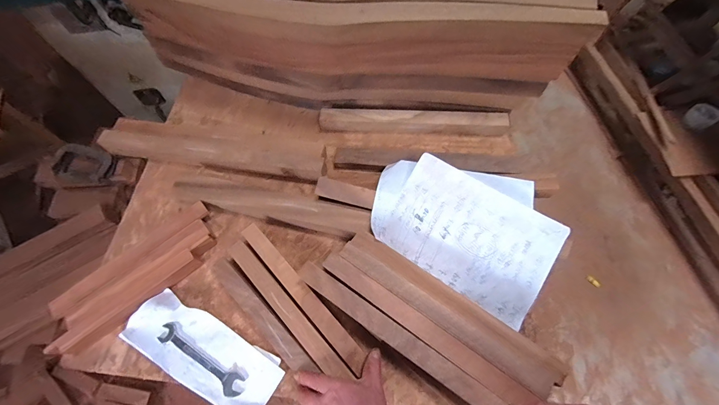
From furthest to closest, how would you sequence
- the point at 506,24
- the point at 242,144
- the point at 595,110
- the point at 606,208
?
the point at 595,110 → the point at 606,208 → the point at 242,144 → the point at 506,24

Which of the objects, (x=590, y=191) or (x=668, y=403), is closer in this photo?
(x=668, y=403)

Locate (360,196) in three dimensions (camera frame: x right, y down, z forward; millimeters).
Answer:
(2, -11, 603)

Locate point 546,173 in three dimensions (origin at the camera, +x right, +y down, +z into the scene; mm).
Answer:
(896, -140, 1513)

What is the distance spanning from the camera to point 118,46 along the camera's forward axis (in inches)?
49.03

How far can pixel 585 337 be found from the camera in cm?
116.3

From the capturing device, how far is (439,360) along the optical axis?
1.508 ft

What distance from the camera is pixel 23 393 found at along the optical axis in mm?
1154

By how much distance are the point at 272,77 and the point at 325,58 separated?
0.487 feet

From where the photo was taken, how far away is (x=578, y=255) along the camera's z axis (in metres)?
1.31

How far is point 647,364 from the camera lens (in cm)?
110.0

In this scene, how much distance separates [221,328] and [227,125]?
468 millimetres

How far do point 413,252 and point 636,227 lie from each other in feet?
4.18

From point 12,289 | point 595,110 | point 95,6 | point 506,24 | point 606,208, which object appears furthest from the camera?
point 595,110

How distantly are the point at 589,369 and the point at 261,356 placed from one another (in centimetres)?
119.4

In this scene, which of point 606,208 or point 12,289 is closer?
point 12,289

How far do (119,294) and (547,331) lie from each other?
133.7cm

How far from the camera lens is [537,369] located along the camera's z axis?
1.461 ft

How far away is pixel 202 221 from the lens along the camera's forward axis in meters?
0.64

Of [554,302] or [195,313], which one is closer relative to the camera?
[195,313]

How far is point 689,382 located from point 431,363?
123.2 cm

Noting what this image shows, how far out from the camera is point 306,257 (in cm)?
62.5

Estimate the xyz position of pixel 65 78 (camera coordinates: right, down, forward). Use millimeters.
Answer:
(-1642, -689, 1764)
